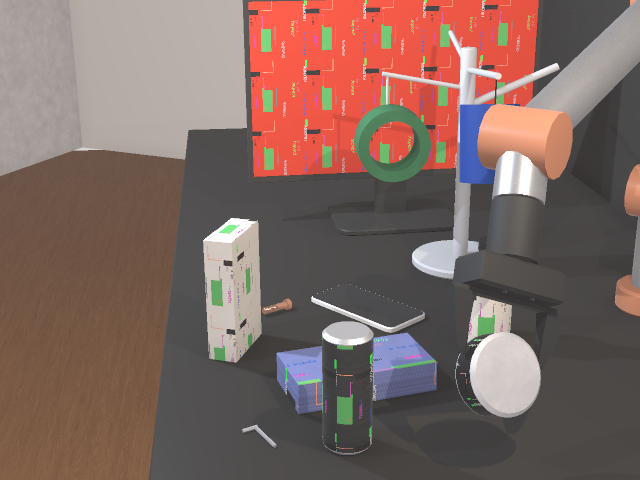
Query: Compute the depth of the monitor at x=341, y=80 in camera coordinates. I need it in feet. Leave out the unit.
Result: 5.4
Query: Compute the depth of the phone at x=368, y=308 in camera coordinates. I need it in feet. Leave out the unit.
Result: 4.4
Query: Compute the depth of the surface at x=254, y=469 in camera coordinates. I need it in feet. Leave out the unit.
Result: 3.2
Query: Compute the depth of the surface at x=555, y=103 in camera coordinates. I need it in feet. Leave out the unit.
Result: 3.4
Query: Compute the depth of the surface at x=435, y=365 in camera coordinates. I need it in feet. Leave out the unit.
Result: 3.7
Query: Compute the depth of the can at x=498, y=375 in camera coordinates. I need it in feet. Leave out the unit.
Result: 3.1
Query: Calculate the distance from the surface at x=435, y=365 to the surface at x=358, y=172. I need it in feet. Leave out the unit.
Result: 2.1
